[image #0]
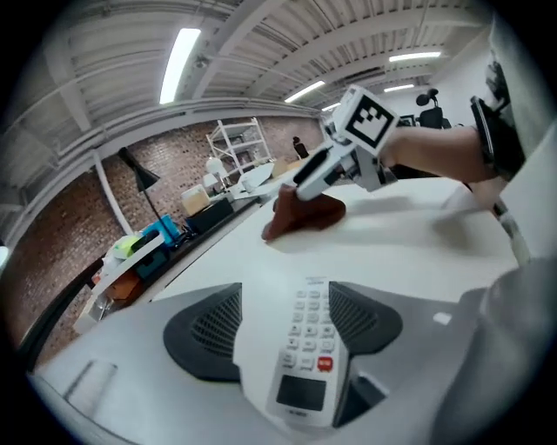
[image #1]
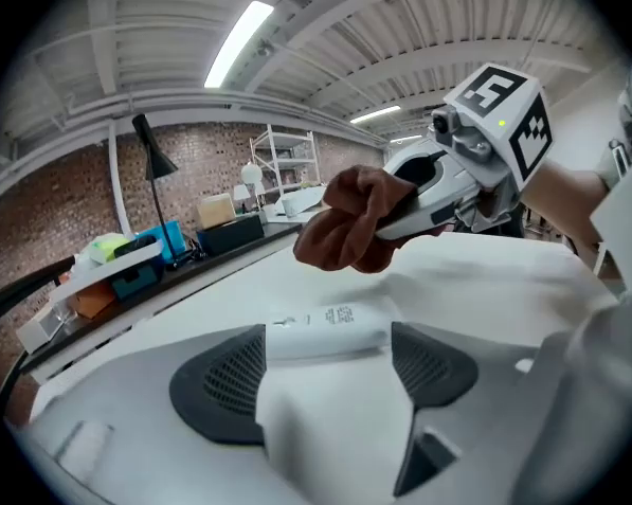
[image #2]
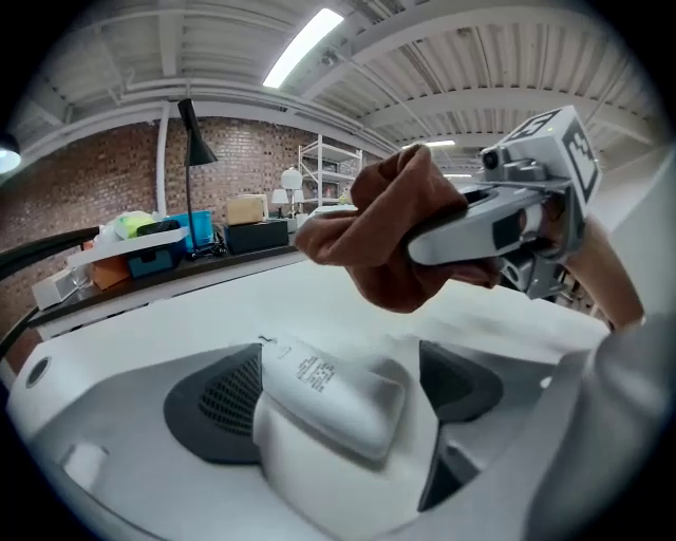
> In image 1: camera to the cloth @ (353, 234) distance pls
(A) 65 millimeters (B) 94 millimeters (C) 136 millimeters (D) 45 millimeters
C
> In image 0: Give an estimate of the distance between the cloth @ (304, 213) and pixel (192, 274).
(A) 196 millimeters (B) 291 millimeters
B
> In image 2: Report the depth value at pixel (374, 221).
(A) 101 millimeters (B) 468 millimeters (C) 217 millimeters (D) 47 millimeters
A
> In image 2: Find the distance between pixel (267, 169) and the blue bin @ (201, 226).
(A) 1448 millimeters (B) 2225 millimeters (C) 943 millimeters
B
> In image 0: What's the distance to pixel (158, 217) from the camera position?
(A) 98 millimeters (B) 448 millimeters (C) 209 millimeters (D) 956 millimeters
B
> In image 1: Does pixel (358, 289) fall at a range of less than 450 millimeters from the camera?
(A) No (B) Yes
B
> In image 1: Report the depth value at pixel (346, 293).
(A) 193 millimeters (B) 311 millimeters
A
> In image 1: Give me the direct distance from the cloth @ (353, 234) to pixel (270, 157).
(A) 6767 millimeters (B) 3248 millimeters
B
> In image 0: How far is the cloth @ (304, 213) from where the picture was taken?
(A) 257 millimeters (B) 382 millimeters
A
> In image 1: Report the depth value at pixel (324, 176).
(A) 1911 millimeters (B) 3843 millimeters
B
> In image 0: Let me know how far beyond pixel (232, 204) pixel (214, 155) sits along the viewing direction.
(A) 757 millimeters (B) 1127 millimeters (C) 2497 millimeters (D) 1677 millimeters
D
